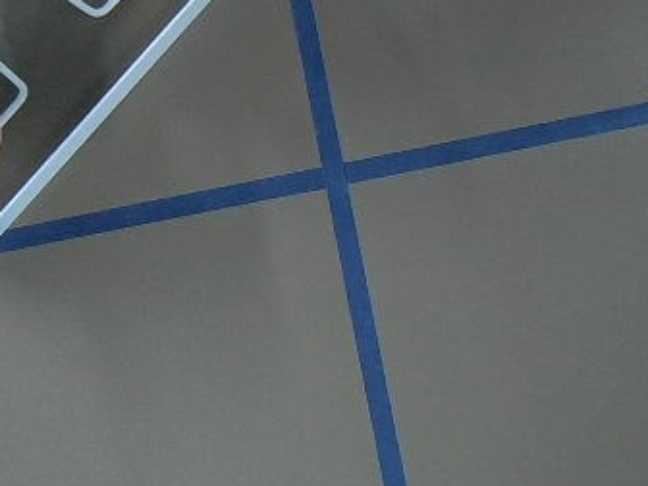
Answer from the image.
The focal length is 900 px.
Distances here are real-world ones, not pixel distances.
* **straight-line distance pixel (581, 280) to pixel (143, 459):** 212mm
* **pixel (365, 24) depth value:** 417mm
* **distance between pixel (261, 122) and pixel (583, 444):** 206mm
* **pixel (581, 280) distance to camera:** 396mm
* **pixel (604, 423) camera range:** 389mm
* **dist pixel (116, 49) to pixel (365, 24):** 115mm
